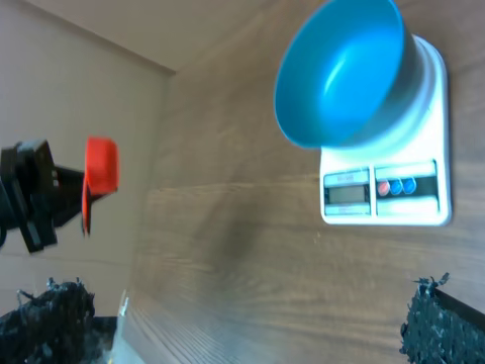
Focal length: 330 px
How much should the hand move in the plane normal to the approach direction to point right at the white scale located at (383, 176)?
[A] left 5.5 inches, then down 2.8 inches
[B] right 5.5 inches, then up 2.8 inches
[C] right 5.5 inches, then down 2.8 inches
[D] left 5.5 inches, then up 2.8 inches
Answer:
[C] right 5.5 inches, then down 2.8 inches
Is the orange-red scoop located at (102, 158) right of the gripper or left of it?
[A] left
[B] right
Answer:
[A] left
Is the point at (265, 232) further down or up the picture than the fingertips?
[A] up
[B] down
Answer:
[A] up
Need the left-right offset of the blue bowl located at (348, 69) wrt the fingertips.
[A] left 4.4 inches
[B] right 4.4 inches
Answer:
[B] right 4.4 inches
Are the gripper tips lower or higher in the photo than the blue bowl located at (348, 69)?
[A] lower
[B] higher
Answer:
[A] lower
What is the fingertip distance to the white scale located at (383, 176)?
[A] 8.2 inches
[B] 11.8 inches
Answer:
[B] 11.8 inches
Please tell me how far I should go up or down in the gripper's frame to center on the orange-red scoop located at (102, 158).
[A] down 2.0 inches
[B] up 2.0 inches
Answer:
[A] down 2.0 inches
